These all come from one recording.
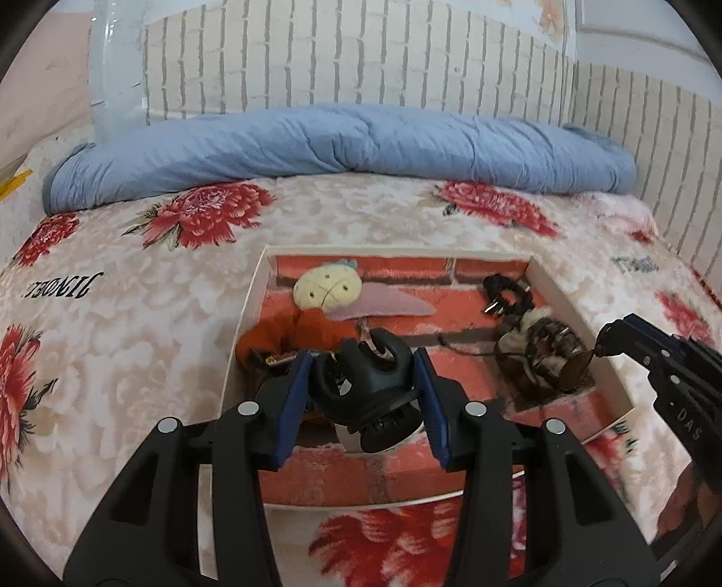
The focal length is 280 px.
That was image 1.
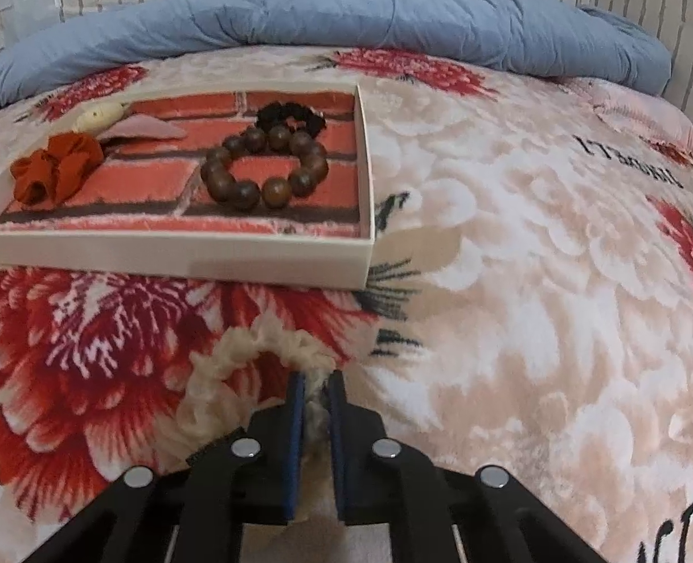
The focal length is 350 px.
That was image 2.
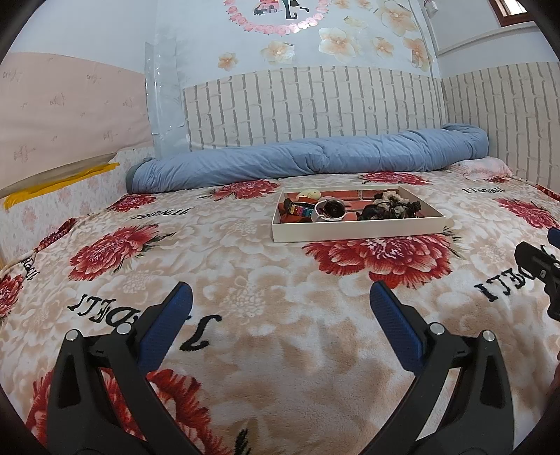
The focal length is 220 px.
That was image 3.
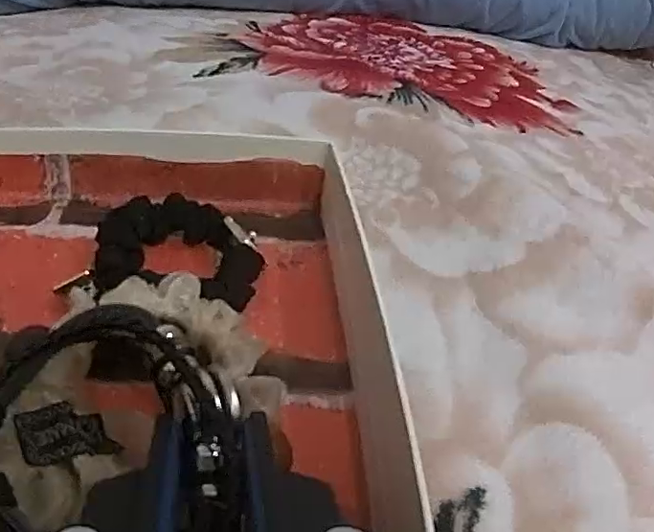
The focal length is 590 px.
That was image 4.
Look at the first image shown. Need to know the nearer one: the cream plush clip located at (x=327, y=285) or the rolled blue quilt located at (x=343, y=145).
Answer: The cream plush clip.
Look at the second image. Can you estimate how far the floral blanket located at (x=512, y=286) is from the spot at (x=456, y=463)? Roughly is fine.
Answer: 11 centimetres.
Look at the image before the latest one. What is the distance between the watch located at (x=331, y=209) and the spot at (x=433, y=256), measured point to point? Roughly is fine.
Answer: 22 centimetres.
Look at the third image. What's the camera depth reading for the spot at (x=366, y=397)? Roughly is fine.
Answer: 11 centimetres.
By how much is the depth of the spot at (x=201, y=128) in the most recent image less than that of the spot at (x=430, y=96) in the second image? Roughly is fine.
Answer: 5 centimetres.
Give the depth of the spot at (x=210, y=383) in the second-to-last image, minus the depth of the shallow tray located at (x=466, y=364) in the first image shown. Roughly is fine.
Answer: -8 centimetres.
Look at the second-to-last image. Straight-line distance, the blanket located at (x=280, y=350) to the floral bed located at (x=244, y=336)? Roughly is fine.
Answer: 4 centimetres.
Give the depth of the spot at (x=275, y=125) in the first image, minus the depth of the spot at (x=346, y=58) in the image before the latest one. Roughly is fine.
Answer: -52 centimetres.
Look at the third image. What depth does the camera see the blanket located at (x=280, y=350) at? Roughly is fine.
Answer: 17 centimetres.
